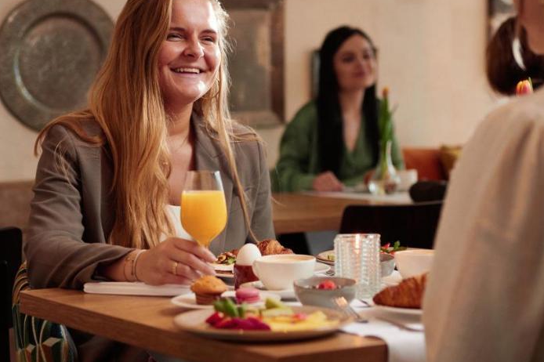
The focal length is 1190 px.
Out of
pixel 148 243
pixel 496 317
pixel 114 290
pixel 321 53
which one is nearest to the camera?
pixel 496 317

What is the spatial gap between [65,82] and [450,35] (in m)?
2.38

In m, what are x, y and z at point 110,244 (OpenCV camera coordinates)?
(-0.34, 0.13, 2.48)

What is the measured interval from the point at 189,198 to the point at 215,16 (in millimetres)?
691

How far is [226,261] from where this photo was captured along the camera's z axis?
2.27 m

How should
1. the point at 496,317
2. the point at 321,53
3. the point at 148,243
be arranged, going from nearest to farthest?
the point at 496,317, the point at 148,243, the point at 321,53

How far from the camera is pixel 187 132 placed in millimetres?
2710

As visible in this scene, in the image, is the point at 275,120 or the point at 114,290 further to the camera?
the point at 275,120

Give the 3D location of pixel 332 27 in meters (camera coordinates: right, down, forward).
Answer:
(0.32, -0.82, 6.37)

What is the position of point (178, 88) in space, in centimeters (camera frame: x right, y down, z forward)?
(-20, -20, 259)

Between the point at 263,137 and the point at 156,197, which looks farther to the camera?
the point at 263,137

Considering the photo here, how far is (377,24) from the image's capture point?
654cm

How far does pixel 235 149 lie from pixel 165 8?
386 mm

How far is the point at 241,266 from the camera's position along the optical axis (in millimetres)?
2073

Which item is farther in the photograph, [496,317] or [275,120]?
[275,120]

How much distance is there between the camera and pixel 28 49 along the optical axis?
17.9 feet

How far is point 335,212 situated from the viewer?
419cm

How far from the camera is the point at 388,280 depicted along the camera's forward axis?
6.85 ft

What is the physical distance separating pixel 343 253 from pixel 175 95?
29.0 inches

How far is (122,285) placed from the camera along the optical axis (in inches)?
81.1

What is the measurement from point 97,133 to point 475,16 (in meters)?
4.75

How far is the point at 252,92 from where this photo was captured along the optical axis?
6.13m

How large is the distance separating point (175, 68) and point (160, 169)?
0.23 meters
